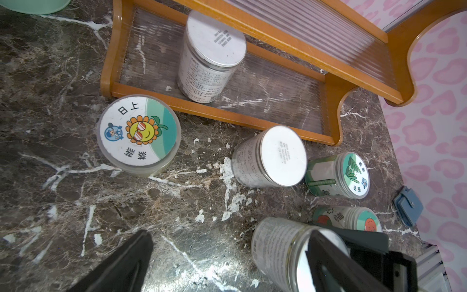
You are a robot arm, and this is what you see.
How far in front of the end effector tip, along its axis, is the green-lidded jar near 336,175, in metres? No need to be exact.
0.19
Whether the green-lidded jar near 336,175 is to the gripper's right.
Yes.
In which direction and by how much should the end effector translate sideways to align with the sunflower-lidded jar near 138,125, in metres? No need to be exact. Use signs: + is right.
-0.10
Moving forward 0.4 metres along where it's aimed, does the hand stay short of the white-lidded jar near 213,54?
No.
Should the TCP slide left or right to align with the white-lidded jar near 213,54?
left
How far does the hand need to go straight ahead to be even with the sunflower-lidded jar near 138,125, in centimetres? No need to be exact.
11
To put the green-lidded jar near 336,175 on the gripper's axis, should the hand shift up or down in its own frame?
down
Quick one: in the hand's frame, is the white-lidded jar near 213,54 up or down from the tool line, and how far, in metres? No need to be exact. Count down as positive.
-0.09
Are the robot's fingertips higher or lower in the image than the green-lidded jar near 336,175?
Lower.
